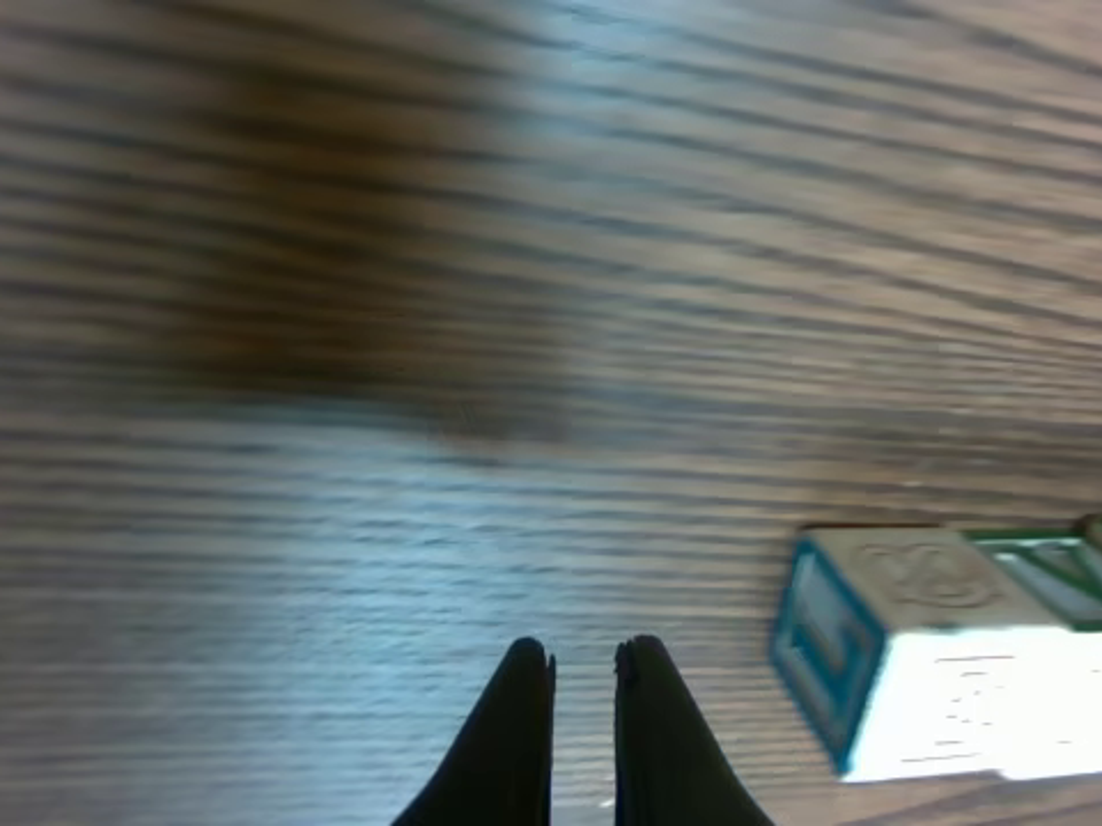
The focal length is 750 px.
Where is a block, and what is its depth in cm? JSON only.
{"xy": [917, 639], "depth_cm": 10.5}
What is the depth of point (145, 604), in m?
0.11
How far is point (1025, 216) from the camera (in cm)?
11.6
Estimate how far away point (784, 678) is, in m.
0.14
